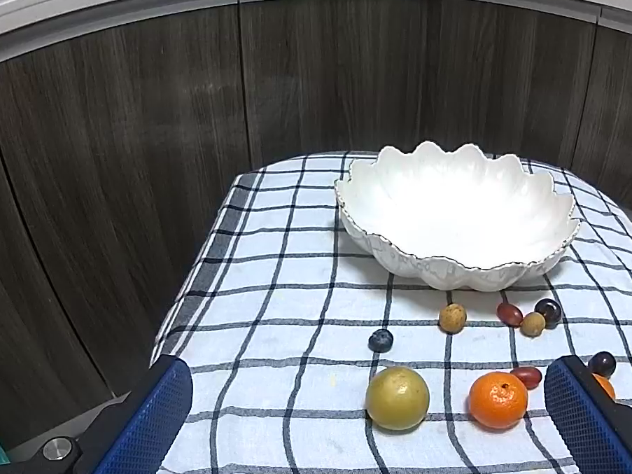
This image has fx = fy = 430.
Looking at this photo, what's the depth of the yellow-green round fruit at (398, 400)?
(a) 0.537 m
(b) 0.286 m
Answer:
b
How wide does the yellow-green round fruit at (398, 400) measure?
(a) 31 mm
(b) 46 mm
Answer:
b
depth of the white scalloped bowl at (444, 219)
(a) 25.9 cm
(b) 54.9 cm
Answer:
b
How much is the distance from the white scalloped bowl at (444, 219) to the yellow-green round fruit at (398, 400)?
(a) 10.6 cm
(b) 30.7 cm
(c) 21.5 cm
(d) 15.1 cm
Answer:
b
